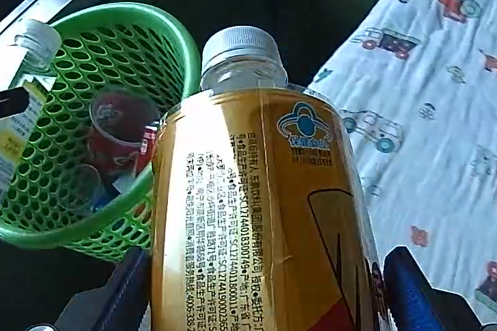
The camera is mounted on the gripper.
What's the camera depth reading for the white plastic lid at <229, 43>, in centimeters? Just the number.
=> 14.4
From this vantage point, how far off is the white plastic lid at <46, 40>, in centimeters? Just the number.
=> 29.8
